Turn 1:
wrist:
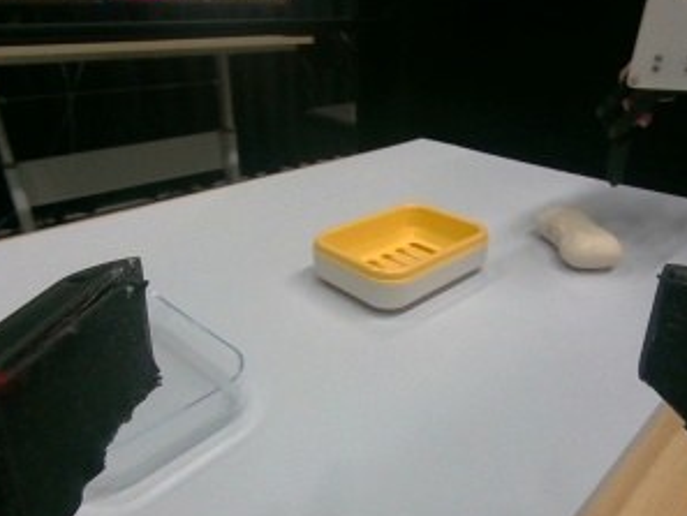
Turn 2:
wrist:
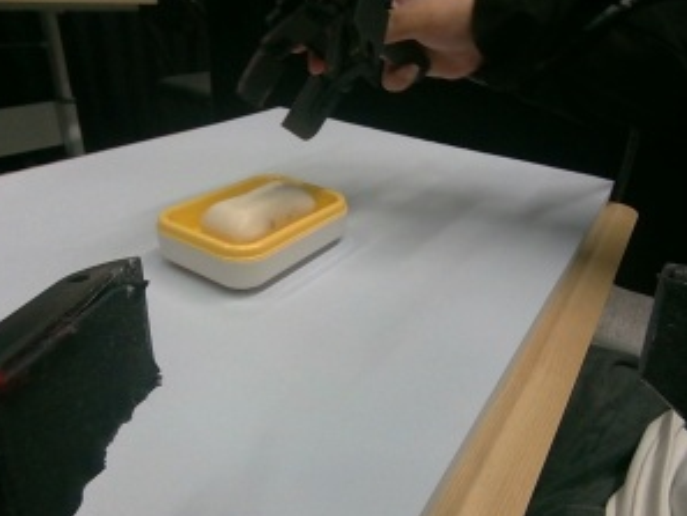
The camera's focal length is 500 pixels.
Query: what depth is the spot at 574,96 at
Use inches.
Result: Depth: 15.3 in.
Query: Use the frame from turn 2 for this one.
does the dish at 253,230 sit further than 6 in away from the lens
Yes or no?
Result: yes
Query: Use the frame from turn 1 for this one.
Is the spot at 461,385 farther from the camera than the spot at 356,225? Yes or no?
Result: no
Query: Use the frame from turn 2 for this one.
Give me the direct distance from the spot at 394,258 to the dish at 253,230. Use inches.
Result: Straight line: 4.4 in.
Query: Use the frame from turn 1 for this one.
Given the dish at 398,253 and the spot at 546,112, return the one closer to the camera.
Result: The dish at 398,253 is the nearer one.
